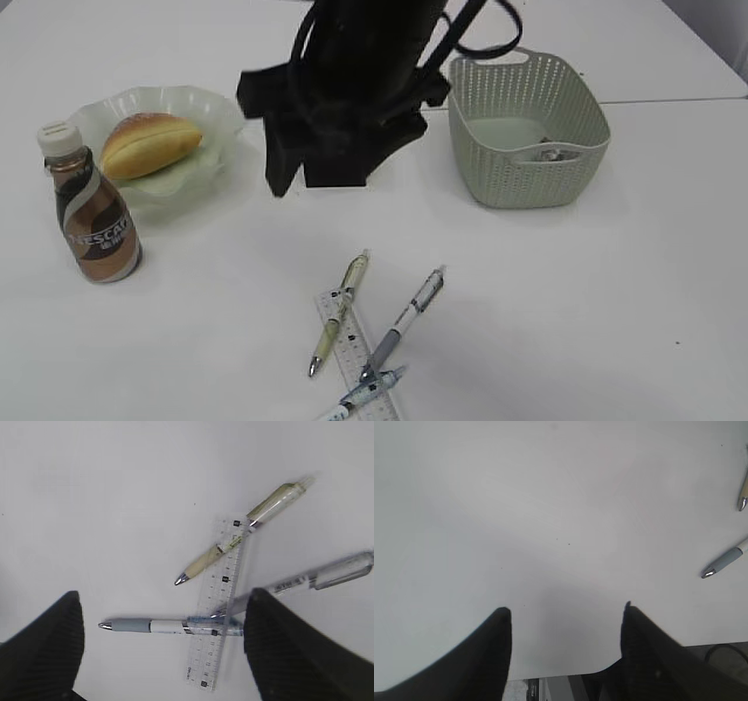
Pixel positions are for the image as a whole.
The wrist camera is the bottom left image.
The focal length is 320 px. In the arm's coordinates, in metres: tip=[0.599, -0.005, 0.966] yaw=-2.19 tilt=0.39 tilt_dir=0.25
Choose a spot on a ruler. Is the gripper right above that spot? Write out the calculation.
Ruler: pixel (220, 610)
Going straight down, the gripper lands at: (217, 527)
Error right in the picture: about 0.006 m
Error up in the picture: about -0.071 m
Picture right, in the arm's axes = (cos(yaw), sin(yaw)) = (cos(-2.19), sin(-2.19)) = (-0.580, -0.814)
Picture up, in the arm's axes = (-sin(yaw), cos(yaw)) = (0.814, -0.580)
Move = error right * picture right + error up * picture up = 0.006 * (-0.580, -0.814) + (-0.071) * (0.814, -0.580) = (-0.061, 0.036) m
New position = tip + move = (0.599, -0.005) + (-0.061, 0.036) = (0.538, 0.031) m
Distance to move = sqrt((-0.061)^2 + 0.036^2) = 0.071 m
Lined up (within 0.02 m)? 0.071 >= 0.02, so no
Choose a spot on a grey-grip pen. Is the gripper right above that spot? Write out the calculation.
Grey-grip pen: pixel (164, 626)
Going straight down, the gripper lands at: (217, 527)
Error right in the picture: about -0.046 m
Error up in the picture: about -0.096 m
Picture right, in the arm's axes = (cos(yaw), sin(yaw)) = (cos(-2.19), sin(-2.19)) = (-0.580, -0.814)
Picture up, in the arm's axes = (-sin(yaw), cos(yaw)) = (0.814, -0.580)
Move = error right * picture right + error up * picture up = -0.046 * (-0.580, -0.814) + (-0.096) * (0.814, -0.580) = (-0.051, 0.093) m
New position = tip + move = (0.599, -0.005) + (-0.051, 0.093) = (0.548, 0.088) m
Distance to move = sqrt((-0.051)^2 + 0.093^2) = 0.106 m
Lined up (within 0.02 m)? 0.106 >= 0.02, so no
